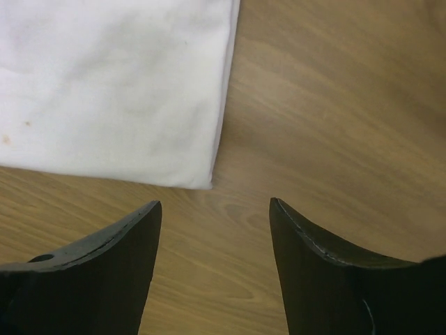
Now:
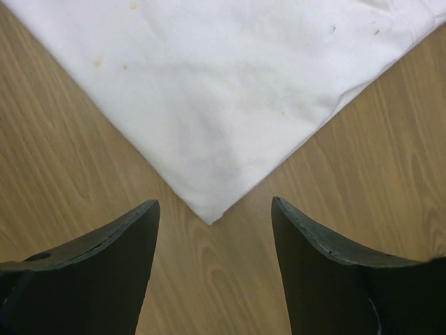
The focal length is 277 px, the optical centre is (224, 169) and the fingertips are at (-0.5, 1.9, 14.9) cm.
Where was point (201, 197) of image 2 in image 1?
[183, 173]
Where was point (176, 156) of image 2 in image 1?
[132, 158]
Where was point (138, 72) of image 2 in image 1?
[41, 118]
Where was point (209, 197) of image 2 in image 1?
[188, 167]
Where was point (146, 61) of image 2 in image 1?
[36, 101]
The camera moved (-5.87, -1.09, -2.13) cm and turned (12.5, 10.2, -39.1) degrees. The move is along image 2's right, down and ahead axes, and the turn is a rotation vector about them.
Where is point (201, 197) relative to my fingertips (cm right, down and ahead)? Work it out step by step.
In image 1: (183, 173)
Lens distortion: small
Corrected for the turn = (183, 173) rotated by (-12.5, -10.2, 39.1) degrees = (120, 186)
Shift in x = 120 - 201 = -81 px
Pixels from centre = 120 - 224 = -104 px
Depth = (focal length * move right - pixels from centre * move ahead) / shift = (277 * (-5.87) - (-104) * (-2.13)) / (-81) = (-1625.99 - 221.52) / (-81) = -1847.51 / (-81) = 22.8 cm
Right of the camera = (x - centre x) * depth / focal length = (201 - 224) * 22.8 / 277 = -1.9 cm
Down from the camera = (y - centre y) * depth / focal length = (197 - 169) * 22.8 / 277 = 2.3 cm
From the fingertips = (right, down, depth) - fingertips = (-1.9, 2.3, 22.8) - (-0.5, 1.9, 14.9) = (-1.4, 0.4, 7.9) cm
Would closing now pinch that exact spot? no
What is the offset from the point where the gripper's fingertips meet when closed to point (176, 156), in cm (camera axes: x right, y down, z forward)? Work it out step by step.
In image 1: (132, 158)
Lens distortion: small
Corrected for the turn = (132, 158) rotated by (-12.5, -10.2, 39.1) degrees = (88, 139)
Shift in x = 88 - 176 = -88 px
Pixels from centre = 88 - 224 = -136 px
Depth = (focal length * move right - pixels from centre * move ahead) / shift = (277 * (-5.87) - (-136) * (-2.13)) / (-88) = (-1625.99 - 289.68) / (-88) = -1915.67 / (-88) = 21.8 cm
Right of the camera = (x - centre x) * depth / focal length = (176 - 224) * 21.8 / 277 = -3.8 cm
Down from the camera = (y - centre y) * depth / focal length = (156 - 169) * 21.8 / 277 = -1.0 cm
From the fingertips = (right, down, depth) - fingertips = (-3.8, -1.0, 21.8) - (-0.5, 1.9, 14.9) = (-3.3, -2.9, 6.9) cm
Would closing now pinch that exact spot? no
